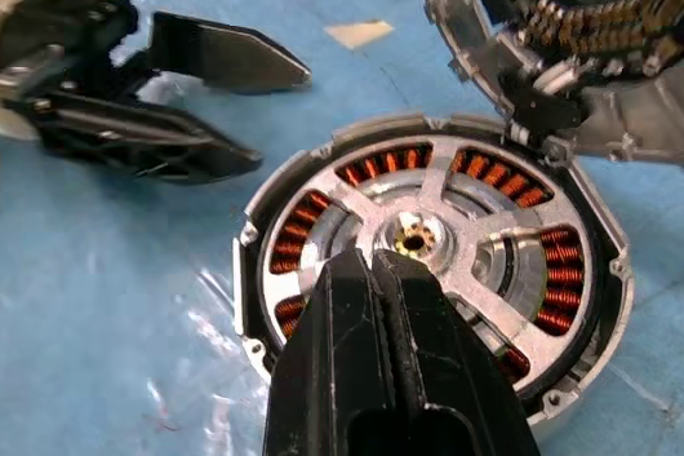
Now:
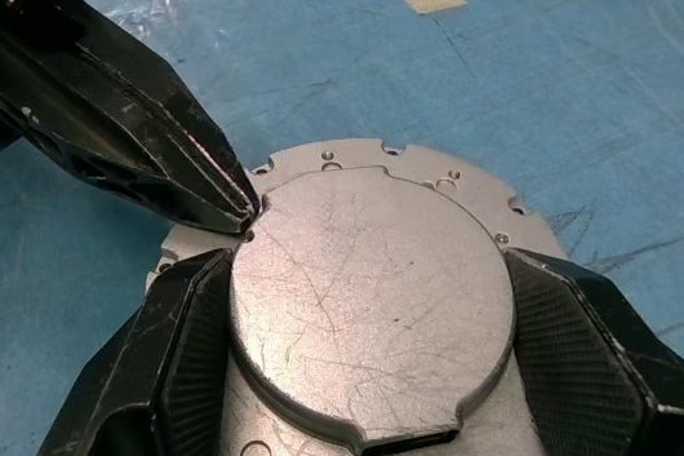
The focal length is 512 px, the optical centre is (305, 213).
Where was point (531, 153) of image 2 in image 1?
hidden
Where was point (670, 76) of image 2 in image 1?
hidden
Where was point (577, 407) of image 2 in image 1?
on the gripper
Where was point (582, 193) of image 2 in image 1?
hidden
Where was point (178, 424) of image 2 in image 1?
on the gripper
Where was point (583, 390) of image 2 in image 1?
on the gripper
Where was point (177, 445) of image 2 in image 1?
on the gripper
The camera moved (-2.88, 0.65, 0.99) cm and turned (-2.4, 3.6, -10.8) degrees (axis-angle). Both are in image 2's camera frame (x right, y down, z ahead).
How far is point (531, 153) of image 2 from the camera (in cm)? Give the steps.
Same point in image 1: hidden, so can't triangulate
Depth ≈ 17.3 cm
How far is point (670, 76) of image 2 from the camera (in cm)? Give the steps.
Same point in image 1: hidden, so can't triangulate
Depth ≈ 19.2 cm
